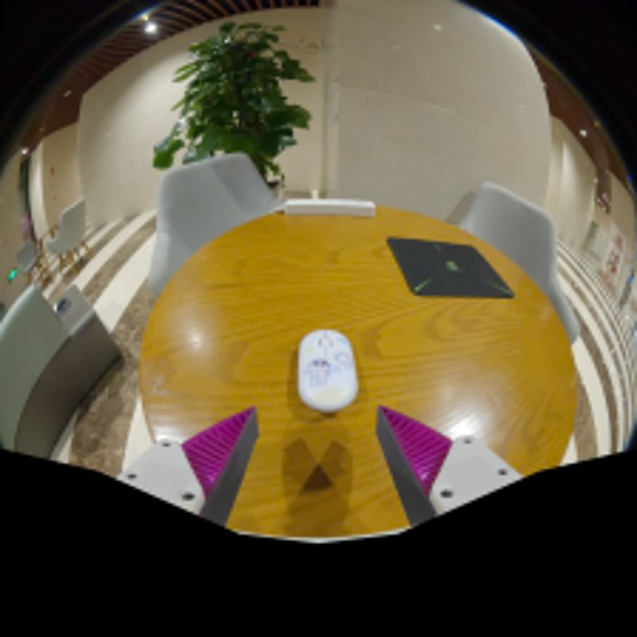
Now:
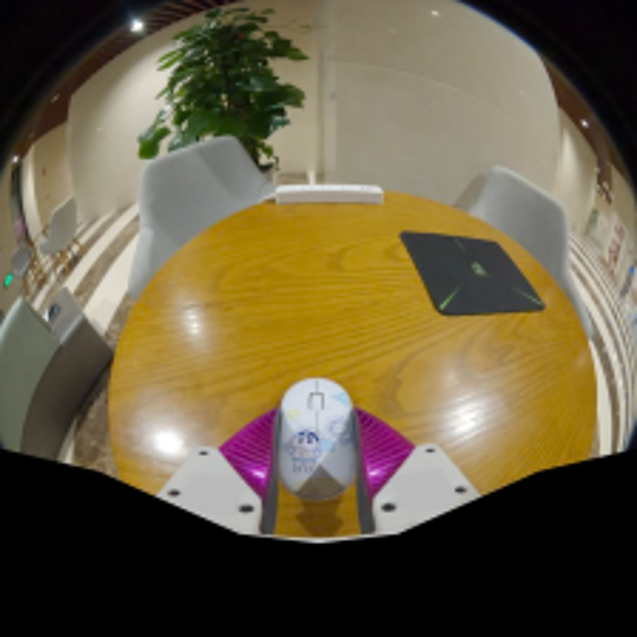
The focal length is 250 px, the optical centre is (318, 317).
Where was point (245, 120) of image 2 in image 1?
[255, 139]
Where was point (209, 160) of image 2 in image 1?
[221, 174]
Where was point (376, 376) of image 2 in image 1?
[361, 332]
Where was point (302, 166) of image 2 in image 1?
[307, 185]
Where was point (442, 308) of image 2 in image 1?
[416, 291]
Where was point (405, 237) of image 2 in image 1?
[390, 241]
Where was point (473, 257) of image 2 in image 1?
[449, 257]
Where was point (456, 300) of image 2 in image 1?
[429, 285]
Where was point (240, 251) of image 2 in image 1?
[256, 249]
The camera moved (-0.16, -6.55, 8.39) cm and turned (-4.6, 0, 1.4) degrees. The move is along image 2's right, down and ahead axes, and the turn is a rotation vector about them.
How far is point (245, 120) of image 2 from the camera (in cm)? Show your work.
Same point in image 1: (255, 139)
Lens distortion: too large to triangulate
Estimated depth ≈ 101.2 cm
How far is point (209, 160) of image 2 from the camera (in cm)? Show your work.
Same point in image 1: (221, 174)
Lens distortion: too large to triangulate
Estimated depth ≈ 83.6 cm
